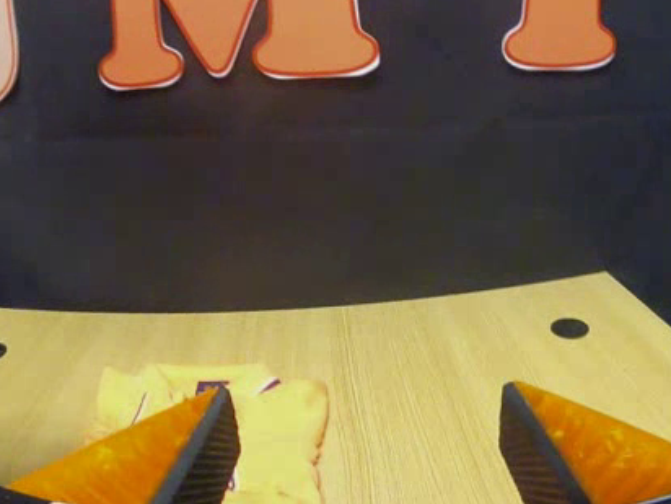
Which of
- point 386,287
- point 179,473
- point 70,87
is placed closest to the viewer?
point 179,473

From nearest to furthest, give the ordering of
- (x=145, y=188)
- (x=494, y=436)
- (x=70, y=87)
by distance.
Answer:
1. (x=494, y=436)
2. (x=70, y=87)
3. (x=145, y=188)

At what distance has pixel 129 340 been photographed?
656 millimetres

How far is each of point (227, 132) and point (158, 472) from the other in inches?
21.55

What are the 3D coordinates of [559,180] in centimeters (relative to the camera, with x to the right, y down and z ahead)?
(29.7, -10.0, 64.6)

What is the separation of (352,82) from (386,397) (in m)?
0.394

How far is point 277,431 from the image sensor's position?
0.472m

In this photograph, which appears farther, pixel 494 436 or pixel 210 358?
pixel 210 358

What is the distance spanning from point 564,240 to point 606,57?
295 mm

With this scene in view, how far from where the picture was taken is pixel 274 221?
2.205ft

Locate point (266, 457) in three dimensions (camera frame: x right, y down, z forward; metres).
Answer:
(-0.062, 0.212, 0.440)

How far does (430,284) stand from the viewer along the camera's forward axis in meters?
0.737

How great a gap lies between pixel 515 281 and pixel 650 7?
18.69 inches

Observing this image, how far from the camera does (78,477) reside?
101mm

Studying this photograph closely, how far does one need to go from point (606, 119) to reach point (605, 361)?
0.344 meters

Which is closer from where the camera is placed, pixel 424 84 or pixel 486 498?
pixel 486 498

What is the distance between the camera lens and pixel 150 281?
72.7 centimetres

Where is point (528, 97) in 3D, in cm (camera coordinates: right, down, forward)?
(23.5, -20.6, 57.8)

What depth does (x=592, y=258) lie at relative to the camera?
0.721 meters

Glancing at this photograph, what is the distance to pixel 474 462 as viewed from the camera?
1.389 feet

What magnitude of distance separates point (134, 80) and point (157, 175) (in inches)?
5.50

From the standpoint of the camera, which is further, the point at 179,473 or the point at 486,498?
the point at 486,498

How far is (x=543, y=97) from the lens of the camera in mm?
578
